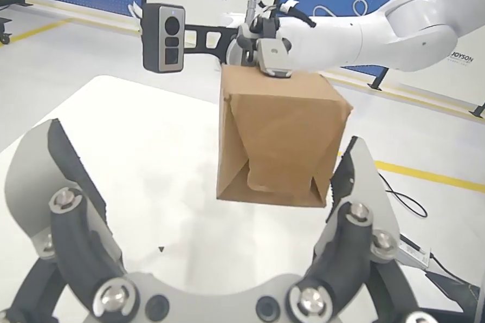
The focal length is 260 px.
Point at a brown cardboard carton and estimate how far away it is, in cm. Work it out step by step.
Location: (282, 130)
Endpoints: (219, 132), (340, 142)
Span in pixels = √((340 − 219)² + (142 − 132)²) = 121 px
Actual span ≈ 7.7 cm
Depth = focal length × actual span / span in pixels = 260 × 7.7 / 121 = 16.5 cm
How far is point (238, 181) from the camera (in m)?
0.182
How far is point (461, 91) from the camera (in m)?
3.081
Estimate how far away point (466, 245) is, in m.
1.302
